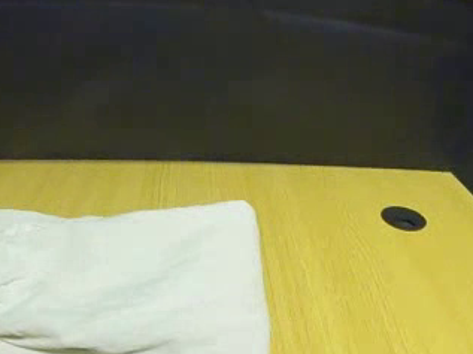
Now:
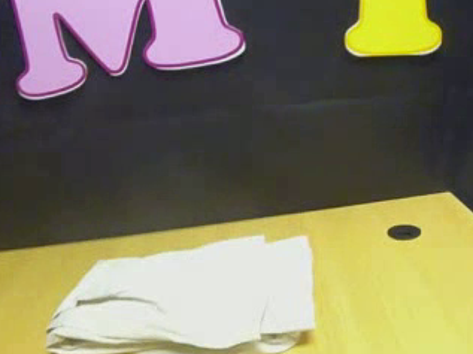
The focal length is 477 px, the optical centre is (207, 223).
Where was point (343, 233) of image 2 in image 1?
[322, 203]
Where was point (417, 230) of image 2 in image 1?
[419, 219]
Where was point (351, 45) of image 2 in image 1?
out of view
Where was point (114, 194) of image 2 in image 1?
[11, 106]
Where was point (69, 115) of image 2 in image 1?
out of view
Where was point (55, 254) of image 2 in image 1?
out of view
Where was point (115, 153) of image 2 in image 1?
[22, 46]
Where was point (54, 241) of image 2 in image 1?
out of view
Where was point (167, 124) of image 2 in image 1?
[106, 14]
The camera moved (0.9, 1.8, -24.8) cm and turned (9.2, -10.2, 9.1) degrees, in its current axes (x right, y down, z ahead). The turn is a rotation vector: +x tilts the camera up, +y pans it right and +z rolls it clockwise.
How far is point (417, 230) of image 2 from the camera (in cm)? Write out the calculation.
Match in image 1: (419, 219)
Lens distortion: too large to triangulate
Depth by eye ≈ 74.3 cm
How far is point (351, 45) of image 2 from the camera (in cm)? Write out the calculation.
Match in image 1: out of view, so can't triangulate
Depth by eye ≈ 68.5 cm
